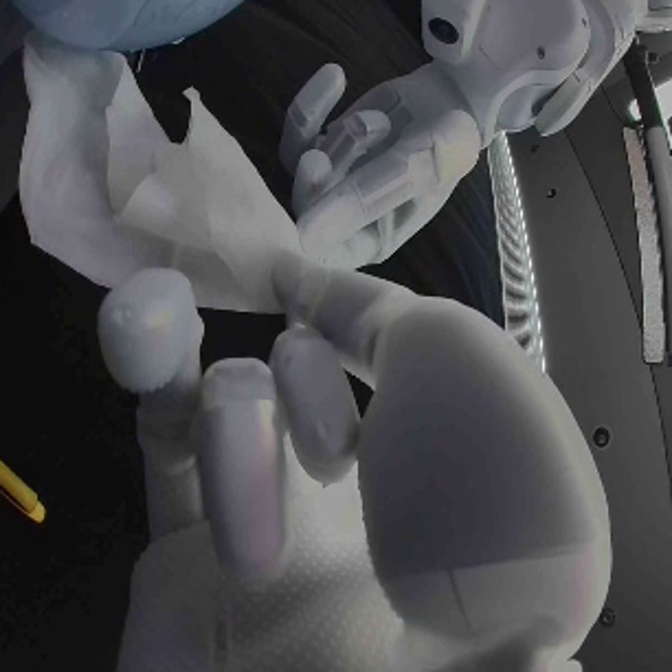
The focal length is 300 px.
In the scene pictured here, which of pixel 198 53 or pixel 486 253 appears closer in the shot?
pixel 198 53

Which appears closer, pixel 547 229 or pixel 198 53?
pixel 198 53

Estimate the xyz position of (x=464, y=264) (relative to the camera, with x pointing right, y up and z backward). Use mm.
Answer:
(655, 299, -1408)

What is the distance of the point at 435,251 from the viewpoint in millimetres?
1246

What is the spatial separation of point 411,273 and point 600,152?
1730 millimetres

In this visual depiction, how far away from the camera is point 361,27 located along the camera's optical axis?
1.371 meters

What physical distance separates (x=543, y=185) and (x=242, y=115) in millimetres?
2048

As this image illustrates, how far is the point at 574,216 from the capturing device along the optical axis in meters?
1.423

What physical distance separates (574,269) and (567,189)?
556mm

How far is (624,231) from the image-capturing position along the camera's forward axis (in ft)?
3.619

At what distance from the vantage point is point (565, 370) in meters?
1.228

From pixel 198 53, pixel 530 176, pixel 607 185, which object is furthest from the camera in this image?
pixel 530 176

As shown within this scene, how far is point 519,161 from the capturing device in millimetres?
2004

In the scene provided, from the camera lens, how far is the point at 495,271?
1.689 m

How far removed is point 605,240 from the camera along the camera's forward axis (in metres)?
1.201

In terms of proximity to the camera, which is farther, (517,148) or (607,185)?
(517,148)

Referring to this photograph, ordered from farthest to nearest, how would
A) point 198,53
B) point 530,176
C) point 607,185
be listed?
point 530,176
point 607,185
point 198,53

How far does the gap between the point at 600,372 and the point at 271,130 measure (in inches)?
63.69

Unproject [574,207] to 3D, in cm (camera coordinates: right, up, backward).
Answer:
(150.9, 68.7, -144.1)

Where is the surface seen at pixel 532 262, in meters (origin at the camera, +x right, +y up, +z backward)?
(1.253, 0.393, -1.612)

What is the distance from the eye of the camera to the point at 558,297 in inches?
54.35

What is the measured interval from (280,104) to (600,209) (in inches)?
71.68

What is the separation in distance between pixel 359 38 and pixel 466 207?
39.75 inches
